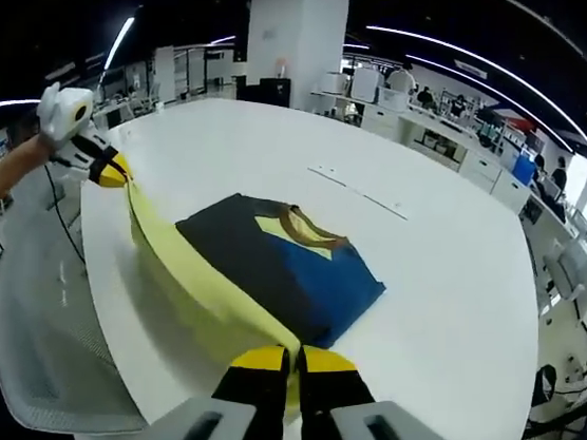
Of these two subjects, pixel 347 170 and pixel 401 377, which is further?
pixel 347 170

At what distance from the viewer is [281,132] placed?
0.826 meters

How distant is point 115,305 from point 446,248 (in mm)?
601

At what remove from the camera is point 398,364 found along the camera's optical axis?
0.209 m

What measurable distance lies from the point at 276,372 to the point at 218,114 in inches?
49.98

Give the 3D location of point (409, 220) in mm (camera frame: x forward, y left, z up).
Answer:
(446, -255, 5)

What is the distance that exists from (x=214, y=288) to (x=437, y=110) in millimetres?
5644

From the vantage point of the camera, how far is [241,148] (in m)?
0.668

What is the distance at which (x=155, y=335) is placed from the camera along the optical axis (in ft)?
0.687

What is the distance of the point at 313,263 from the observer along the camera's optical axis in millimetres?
322

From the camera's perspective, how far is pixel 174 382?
17.0 centimetres

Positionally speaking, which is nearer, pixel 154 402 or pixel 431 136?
pixel 154 402

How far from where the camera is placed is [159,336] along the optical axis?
210mm

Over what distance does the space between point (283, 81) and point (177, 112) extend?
1547mm

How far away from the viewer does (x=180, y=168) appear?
54.5cm

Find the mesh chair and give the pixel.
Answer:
[57, 341]

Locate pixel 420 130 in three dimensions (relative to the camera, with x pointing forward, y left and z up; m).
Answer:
(3.590, -2.456, 1.804)

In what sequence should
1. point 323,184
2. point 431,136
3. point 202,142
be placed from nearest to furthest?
point 323,184, point 202,142, point 431,136
